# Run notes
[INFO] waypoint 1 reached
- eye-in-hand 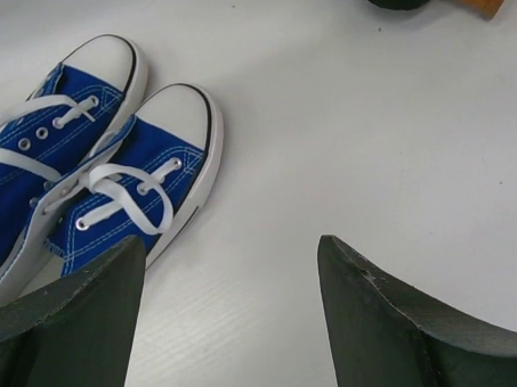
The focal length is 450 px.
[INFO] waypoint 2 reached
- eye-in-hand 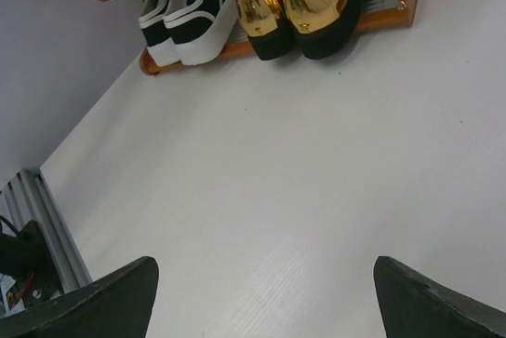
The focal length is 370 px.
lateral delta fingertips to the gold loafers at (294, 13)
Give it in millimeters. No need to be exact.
29 mm right, approximately.
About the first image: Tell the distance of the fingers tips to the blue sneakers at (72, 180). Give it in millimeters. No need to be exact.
198 mm from the fingertips.
